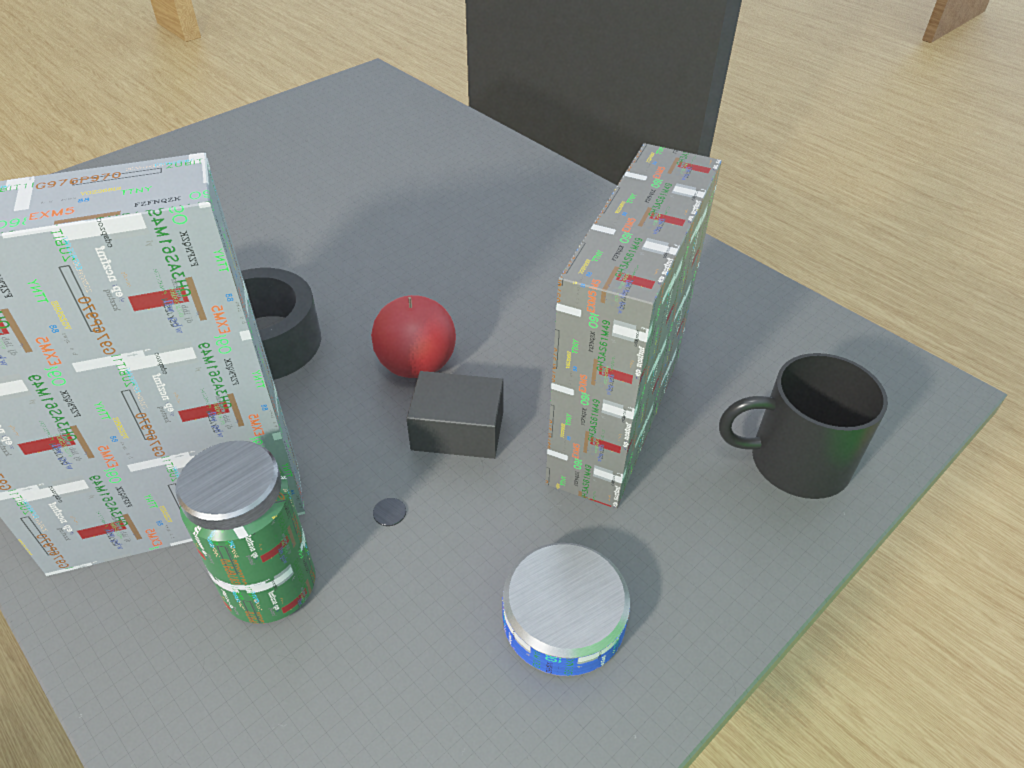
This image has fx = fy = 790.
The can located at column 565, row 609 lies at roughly 51.8 cm from the camera.
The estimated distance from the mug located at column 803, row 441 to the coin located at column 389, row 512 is 31.7 cm.
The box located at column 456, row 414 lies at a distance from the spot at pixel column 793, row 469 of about 26.5 cm.
